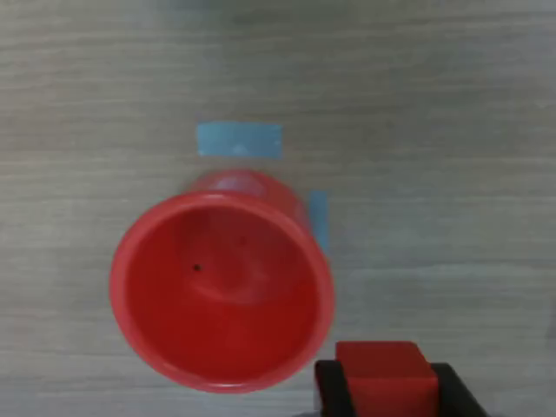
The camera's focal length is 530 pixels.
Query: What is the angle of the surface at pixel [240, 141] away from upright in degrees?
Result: 89°
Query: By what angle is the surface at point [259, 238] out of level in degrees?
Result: 7°
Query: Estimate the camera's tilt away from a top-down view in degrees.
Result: 19°
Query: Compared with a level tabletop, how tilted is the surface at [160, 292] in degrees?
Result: 86°
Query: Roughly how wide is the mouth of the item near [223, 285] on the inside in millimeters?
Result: 85 millimeters
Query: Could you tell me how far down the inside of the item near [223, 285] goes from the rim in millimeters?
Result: 75 millimeters
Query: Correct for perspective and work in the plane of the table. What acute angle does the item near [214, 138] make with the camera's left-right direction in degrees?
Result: 2°
